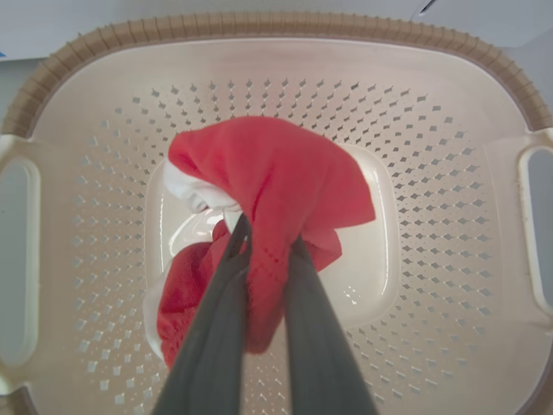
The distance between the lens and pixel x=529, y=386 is 16.3 centimeters.
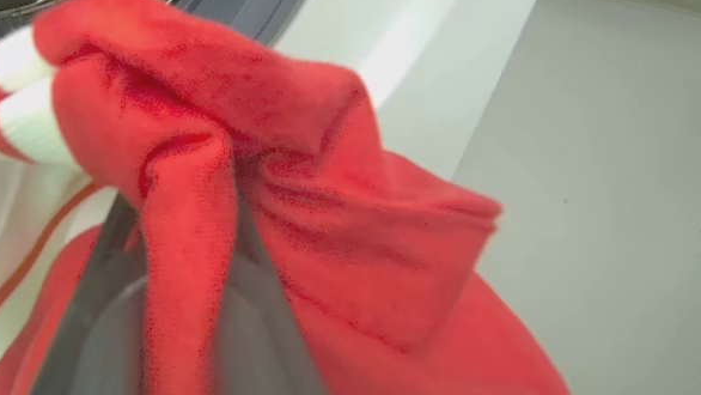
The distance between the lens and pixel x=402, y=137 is 39.8 centimeters.
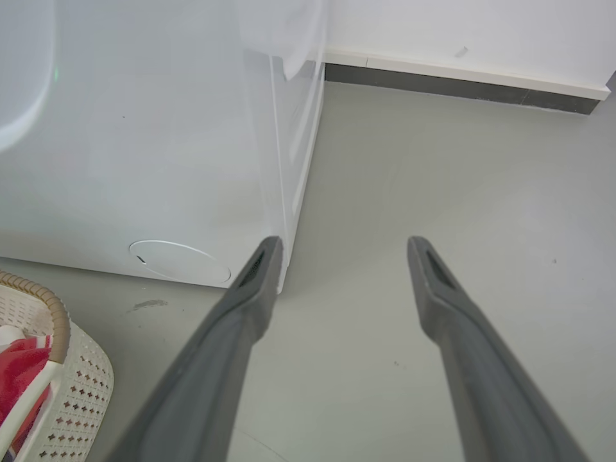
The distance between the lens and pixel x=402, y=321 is 43.8 centimeters.
